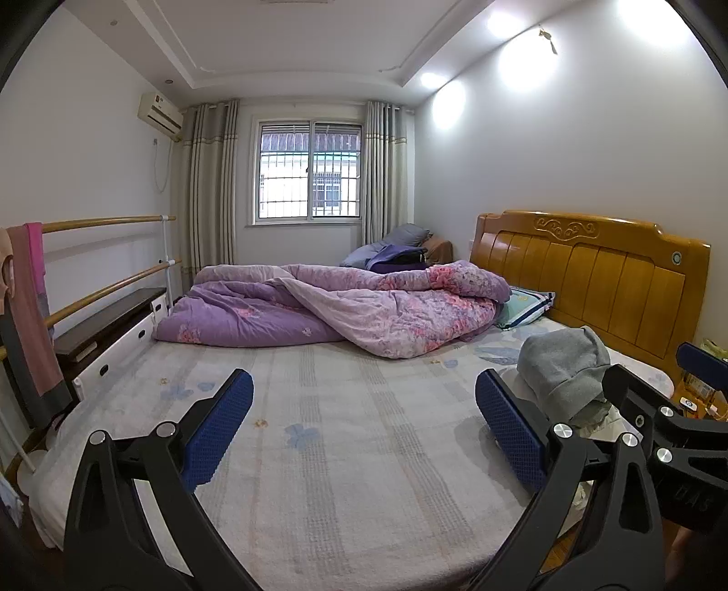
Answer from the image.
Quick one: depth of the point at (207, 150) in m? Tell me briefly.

Approximately 2.70 metres.

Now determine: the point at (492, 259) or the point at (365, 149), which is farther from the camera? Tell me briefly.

My answer is the point at (365, 149).

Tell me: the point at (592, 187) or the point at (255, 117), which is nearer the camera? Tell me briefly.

The point at (592, 187) is nearer.

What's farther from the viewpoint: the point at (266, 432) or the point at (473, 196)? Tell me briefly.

The point at (473, 196) is further.

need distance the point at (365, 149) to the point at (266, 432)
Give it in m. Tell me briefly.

I'd say 3.34 metres.

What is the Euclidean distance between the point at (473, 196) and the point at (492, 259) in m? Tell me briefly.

Roughly 0.75 metres in a straight line.

